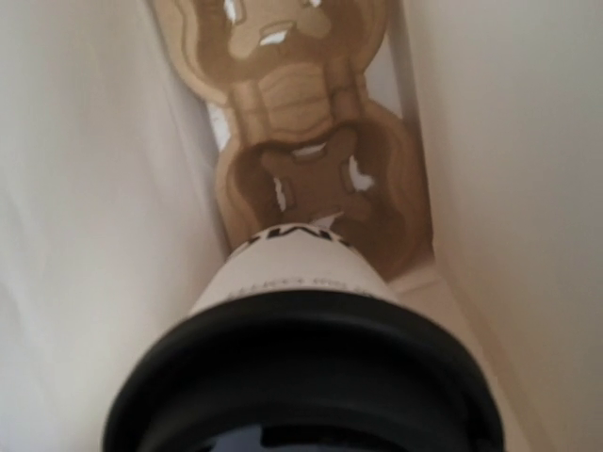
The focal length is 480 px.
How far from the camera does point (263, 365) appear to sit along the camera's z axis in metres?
0.09

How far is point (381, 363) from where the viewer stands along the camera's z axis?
0.292 feet

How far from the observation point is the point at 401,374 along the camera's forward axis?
0.292 feet

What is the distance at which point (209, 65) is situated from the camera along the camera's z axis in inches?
10.26

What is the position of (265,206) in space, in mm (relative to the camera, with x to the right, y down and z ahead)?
(-20, -12, 297)

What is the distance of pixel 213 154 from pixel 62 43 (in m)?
0.10

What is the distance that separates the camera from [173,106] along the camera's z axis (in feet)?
0.85

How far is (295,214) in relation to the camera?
0.31m

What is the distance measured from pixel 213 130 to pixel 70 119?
8.1 cm

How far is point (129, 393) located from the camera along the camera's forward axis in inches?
3.47

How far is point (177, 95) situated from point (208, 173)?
4.9 centimetres

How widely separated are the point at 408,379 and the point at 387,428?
15mm

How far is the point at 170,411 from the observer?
8.6 cm

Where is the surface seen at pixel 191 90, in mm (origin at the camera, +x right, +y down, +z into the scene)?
(-59, -76, 261)

